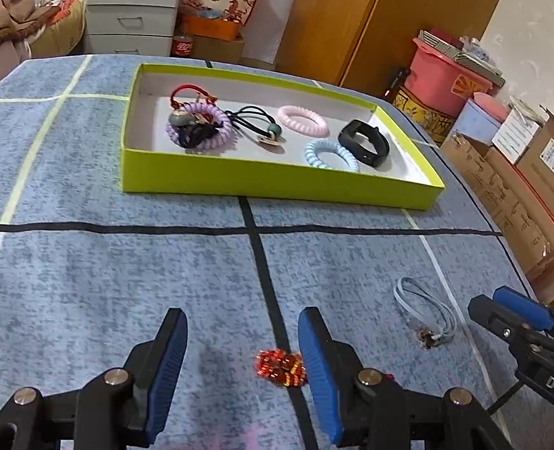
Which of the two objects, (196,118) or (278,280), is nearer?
(278,280)

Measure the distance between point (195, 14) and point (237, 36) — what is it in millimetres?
275

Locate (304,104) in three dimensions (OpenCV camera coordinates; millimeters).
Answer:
(32, -134, 334)

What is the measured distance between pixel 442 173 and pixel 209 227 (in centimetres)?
32.3

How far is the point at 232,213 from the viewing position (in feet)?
0.662

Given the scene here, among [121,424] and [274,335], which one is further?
[274,335]

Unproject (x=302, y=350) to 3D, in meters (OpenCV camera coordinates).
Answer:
(0.010, 0.046, 0.110)

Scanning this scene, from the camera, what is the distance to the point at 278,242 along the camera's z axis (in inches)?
7.71

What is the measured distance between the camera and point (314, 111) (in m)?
0.342

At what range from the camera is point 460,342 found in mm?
192

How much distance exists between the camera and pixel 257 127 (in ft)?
0.868

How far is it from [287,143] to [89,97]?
19.3cm

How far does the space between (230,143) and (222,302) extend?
14.2 cm

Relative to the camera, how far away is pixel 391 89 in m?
1.074

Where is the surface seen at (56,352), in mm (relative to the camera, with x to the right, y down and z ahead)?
(-97, 57, 108)

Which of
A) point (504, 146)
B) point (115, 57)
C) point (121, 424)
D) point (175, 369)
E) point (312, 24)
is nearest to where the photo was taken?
point (121, 424)

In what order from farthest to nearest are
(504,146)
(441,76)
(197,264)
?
(441,76), (504,146), (197,264)

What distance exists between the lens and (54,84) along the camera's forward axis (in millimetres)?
245

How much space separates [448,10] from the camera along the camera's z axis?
86.0 centimetres

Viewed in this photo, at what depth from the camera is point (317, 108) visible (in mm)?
341

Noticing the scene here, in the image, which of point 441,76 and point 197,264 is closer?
point 197,264

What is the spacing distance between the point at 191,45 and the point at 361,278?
153.3 centimetres

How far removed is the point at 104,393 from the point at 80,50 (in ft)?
4.665
